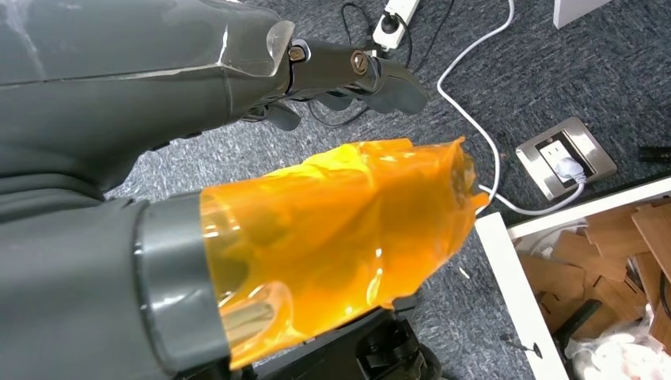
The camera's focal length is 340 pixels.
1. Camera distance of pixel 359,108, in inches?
25.2
